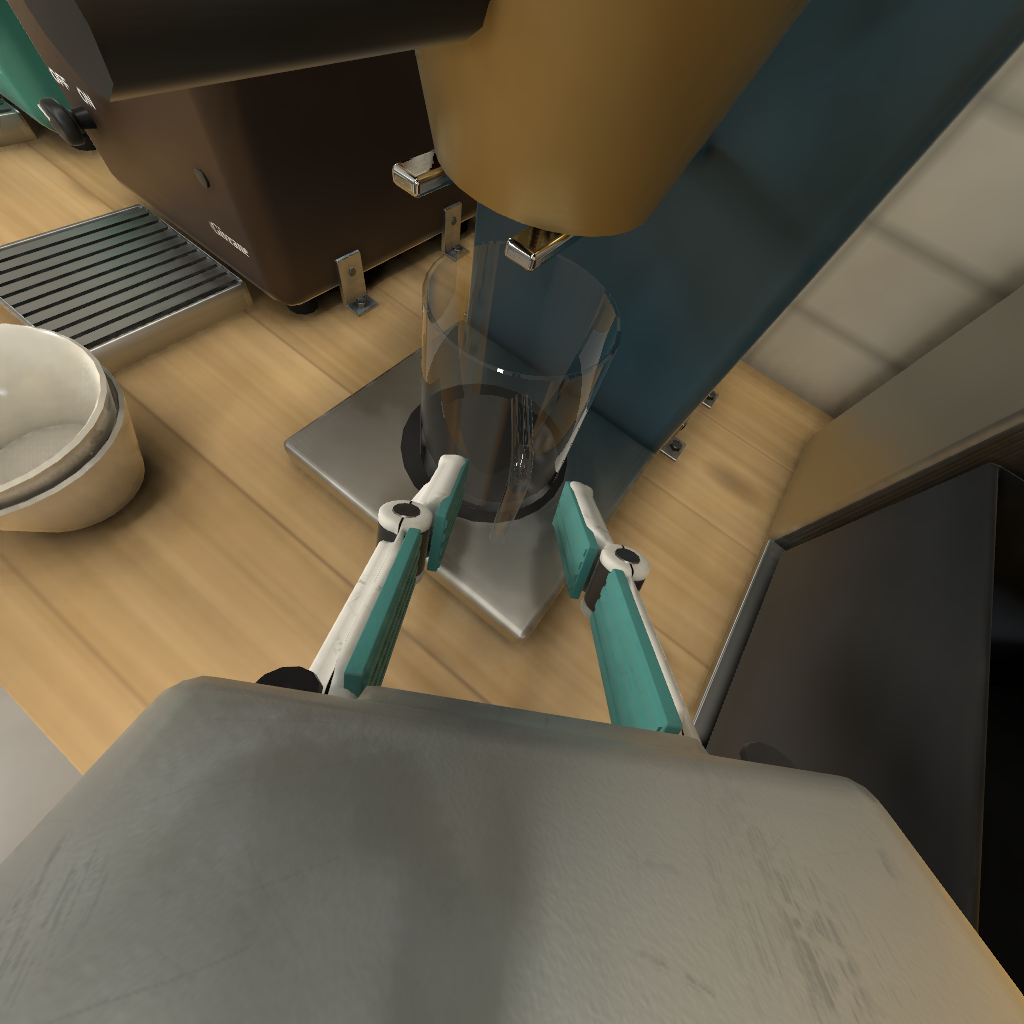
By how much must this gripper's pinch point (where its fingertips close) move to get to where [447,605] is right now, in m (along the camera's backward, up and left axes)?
(-0.097, -0.066, 0.045)

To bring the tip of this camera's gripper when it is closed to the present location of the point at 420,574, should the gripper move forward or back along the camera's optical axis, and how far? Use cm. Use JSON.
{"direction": "back", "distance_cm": 3.9}

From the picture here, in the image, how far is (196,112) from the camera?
22.7cm

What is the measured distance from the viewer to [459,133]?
112mm

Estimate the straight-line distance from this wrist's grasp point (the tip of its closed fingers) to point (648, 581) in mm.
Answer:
180

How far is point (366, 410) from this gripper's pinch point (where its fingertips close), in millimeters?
185

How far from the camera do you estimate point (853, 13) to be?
0.142 metres

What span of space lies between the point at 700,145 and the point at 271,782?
176 millimetres

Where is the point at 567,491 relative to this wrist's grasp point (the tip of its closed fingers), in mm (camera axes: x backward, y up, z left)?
(-6, 8, -25)

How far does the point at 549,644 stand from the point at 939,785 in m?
0.183

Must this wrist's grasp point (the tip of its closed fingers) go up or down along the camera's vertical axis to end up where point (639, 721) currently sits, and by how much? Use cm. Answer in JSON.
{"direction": "down", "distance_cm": 4.8}

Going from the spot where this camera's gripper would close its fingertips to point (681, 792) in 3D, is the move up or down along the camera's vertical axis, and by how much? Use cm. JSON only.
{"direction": "down", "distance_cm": 3.6}

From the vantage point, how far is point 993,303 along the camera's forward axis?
1.025ft

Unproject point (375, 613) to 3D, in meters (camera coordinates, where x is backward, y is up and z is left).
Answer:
(-0.085, -0.022, 0.030)

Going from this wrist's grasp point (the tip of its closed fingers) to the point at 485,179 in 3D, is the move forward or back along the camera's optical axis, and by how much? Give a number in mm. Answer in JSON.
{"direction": "back", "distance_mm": 55}

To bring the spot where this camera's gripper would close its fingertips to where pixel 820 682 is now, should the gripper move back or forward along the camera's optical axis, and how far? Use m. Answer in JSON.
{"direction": "forward", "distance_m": 0.028}

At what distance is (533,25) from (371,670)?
138 millimetres

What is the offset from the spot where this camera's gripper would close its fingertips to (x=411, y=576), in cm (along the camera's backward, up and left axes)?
(6.0, -2.0, 2.9)

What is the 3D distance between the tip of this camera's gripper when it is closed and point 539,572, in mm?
105

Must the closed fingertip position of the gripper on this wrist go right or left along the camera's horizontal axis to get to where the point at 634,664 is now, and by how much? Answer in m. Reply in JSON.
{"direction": "right", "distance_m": 0.030}
